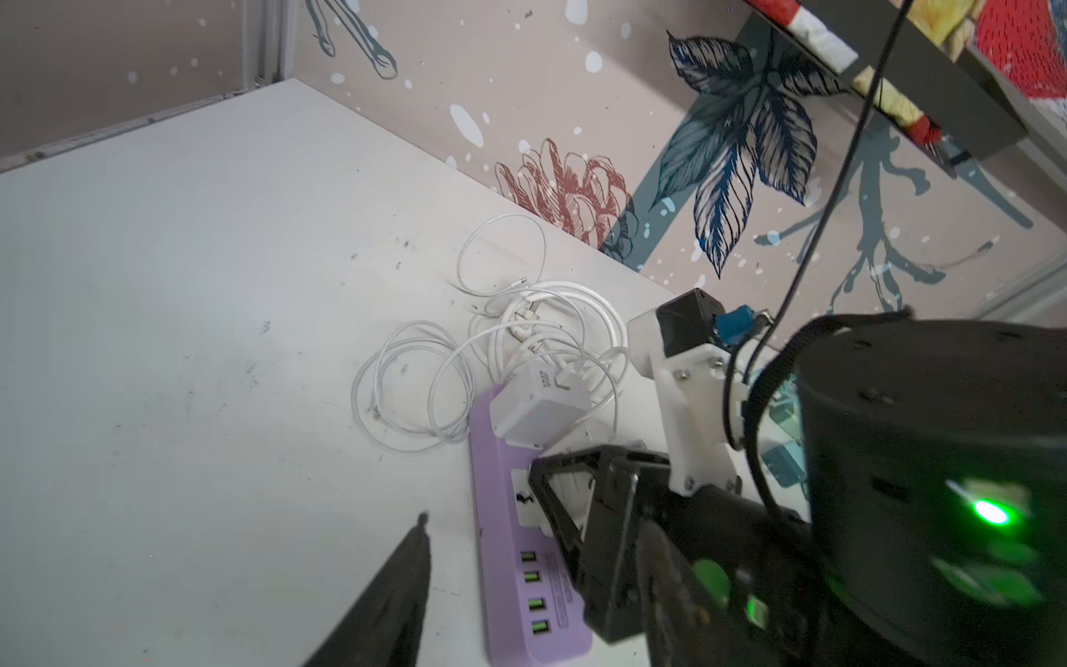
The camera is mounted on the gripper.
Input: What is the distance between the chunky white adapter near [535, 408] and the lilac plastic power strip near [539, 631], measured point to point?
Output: 11.1 centimeters
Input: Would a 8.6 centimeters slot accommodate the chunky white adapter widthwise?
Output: Yes
